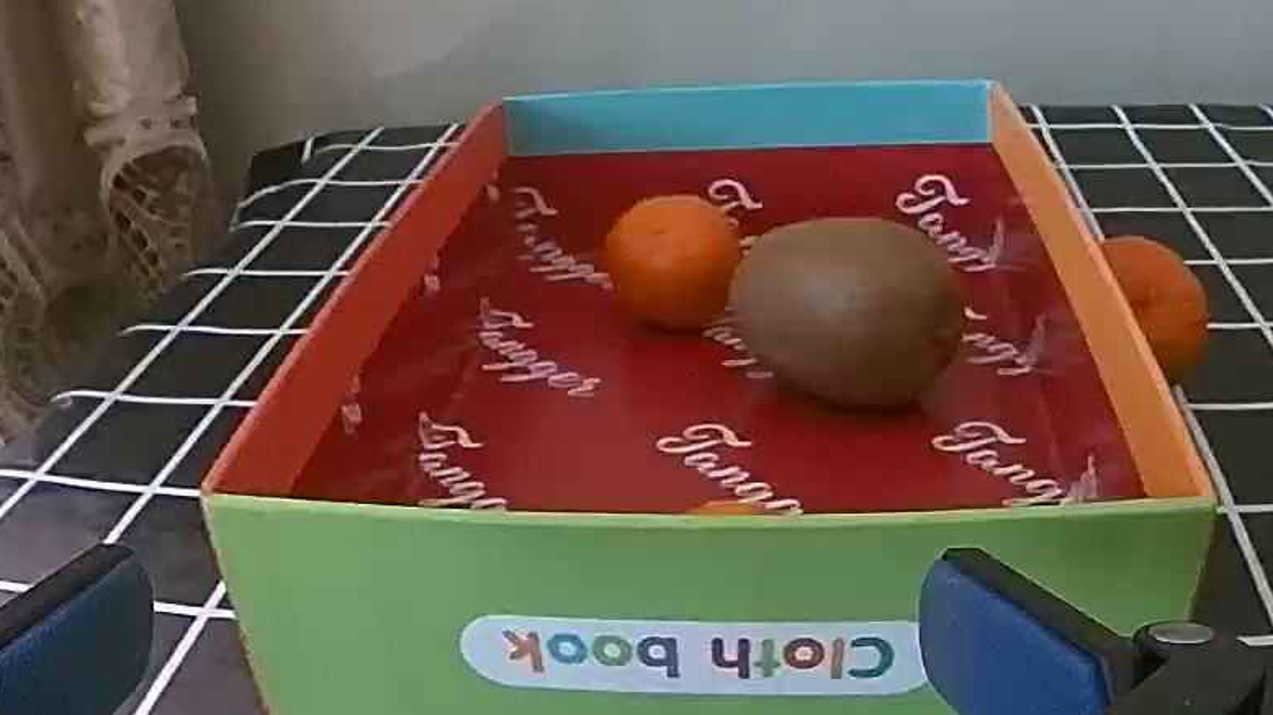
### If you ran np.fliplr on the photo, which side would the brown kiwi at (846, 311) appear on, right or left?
left

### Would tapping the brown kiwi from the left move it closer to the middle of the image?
no

